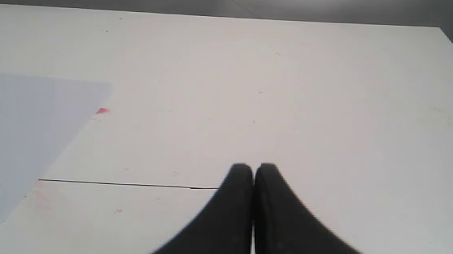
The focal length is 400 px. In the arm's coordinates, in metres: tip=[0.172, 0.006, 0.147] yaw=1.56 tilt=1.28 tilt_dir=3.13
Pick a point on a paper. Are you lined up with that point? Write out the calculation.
Paper: at (31, 130)
Where the gripper would land, going straight down: below the image
Gap right in the image ~ -0.213 m
Gap up in the image ~ 0.230 m
Image right, in the arm's axes = (cos(yaw), sin(yaw)) = (cos(1.56), sin(1.56)) = (0.011, 1.000)
Image up, in the arm's axes = (-sin(yaw), cos(yaw)) = (-1.000, 0.011)
Move = gap right * image right + gap up * image up = -0.213 * (0.011, 1.000) + 0.230 * (-1.000, 0.011) = (-0.232, -0.210) m
Target = tip + move = (0.172, 0.006) + (-0.232, -0.210) = (-0.060, -0.204) m
Length of the move = sqrt((-0.232)**2 + (-0.210)**2) = 0.313 m
Lined up (within 0.02 m)? 0.313 >= 0.02, so no
